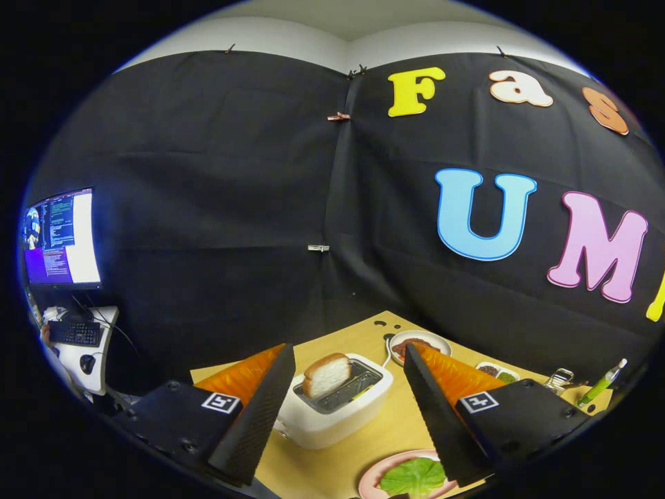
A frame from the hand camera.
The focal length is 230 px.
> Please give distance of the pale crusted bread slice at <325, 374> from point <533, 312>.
0.606 metres
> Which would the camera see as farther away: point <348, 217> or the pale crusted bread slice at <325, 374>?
Point <348, 217>
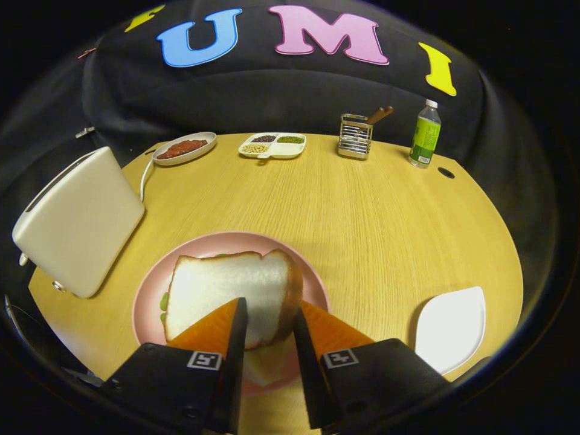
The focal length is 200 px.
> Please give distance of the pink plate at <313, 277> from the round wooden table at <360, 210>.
0.167 metres
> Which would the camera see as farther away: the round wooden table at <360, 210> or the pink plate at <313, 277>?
The round wooden table
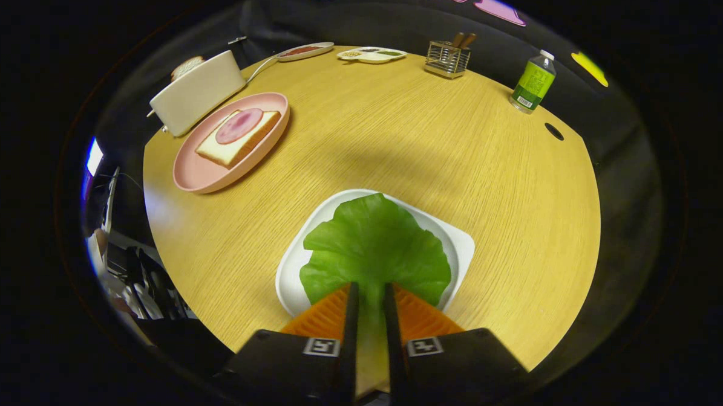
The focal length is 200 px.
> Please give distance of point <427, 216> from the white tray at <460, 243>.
0.041 metres
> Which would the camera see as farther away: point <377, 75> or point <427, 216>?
Point <377, 75>
